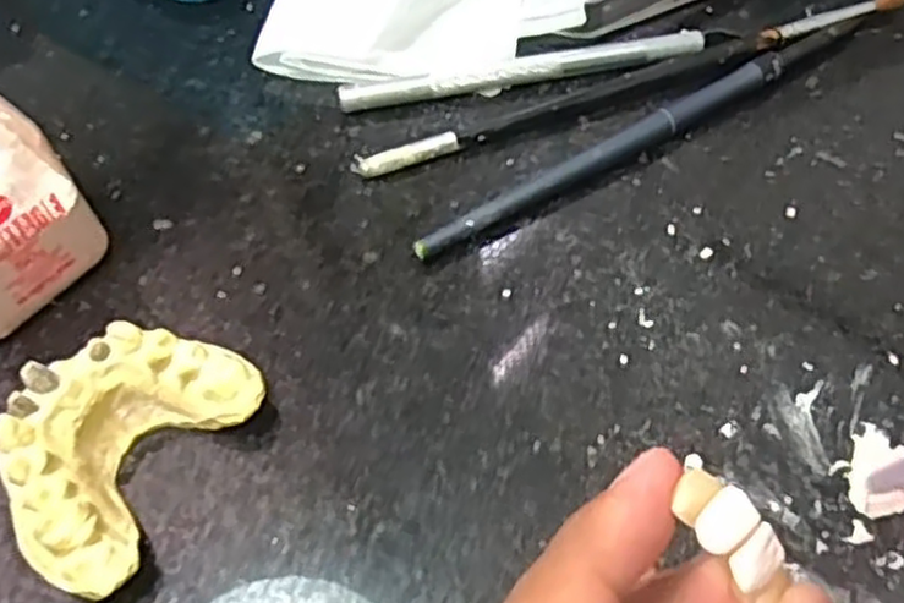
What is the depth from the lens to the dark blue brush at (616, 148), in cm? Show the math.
Edge pixels: (415, 256), (774, 67)
Real size parallel to the image plane ~ 11.8 cm
Size in the image = sqrt((774 - 415)**2 + (256 - 67)**2) = 406 px
Focal length ~ 890 px
Depth = focal length * real size / size in the image = 890 * 11.8 / 406 = 25.9 cm
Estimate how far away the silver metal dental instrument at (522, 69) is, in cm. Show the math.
Edge pixels: (339, 101), (705, 40)
Real size parallel to the image plane ~ 11.6 cm
Size in the image = sqrt((705 - 339)**2 + (101 - 40)**2) = 371 px
Depth = focal length * real size / size in the image = 890 * 11.6 / 371 = 27.8 cm
